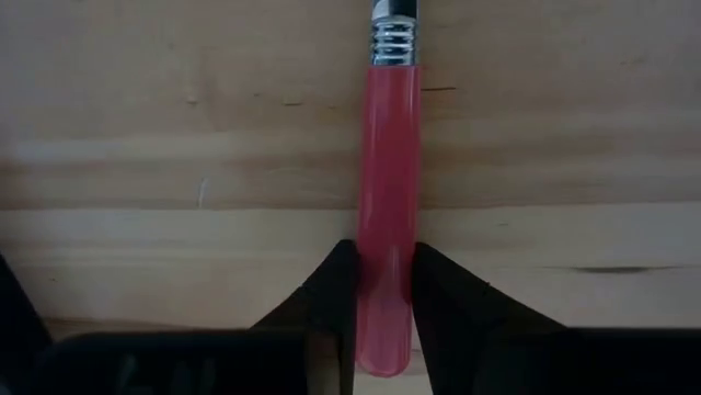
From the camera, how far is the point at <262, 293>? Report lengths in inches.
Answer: 4.6 inches
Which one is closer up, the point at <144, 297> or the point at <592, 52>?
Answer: the point at <592, 52>
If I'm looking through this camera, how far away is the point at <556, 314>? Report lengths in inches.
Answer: 4.3 inches
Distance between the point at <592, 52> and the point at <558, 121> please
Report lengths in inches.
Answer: 0.6 inches
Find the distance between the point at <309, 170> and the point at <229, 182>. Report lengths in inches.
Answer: 0.9 inches
